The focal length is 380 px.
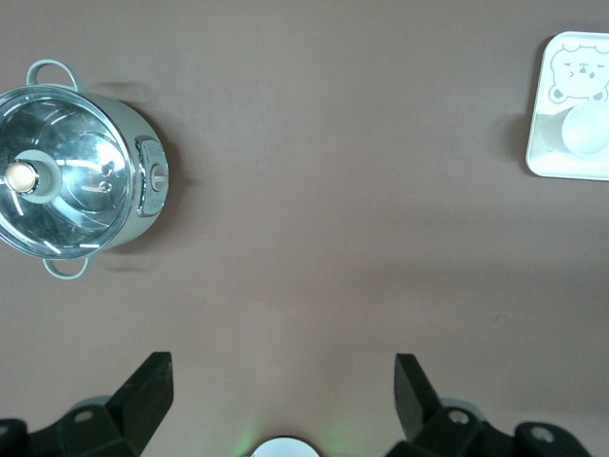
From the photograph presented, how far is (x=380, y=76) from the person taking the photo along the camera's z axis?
0.61m

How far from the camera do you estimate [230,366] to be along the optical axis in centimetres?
71.2

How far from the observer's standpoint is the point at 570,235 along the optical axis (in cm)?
63.9

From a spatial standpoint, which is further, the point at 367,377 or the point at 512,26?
the point at 367,377

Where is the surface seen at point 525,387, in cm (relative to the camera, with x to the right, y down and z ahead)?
(41.1, 29.5, 69.0)

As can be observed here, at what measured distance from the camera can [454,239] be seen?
650 mm

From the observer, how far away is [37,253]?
1.801 feet

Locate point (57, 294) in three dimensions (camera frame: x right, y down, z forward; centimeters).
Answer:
(-46.4, 12.4, 70.5)

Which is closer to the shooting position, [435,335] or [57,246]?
[57,246]

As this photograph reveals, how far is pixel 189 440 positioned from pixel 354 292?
1.472ft

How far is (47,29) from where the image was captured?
24.53 inches

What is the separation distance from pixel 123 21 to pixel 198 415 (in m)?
0.72

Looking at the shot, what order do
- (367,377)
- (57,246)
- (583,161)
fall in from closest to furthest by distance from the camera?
(57,246) < (583,161) < (367,377)

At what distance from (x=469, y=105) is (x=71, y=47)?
66.2cm

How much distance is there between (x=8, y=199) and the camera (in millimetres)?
549

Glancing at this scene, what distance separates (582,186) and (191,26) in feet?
2.29

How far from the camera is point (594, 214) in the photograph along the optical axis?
24.84 inches

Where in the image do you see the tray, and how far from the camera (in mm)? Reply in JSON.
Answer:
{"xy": [538, 139], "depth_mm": 603}
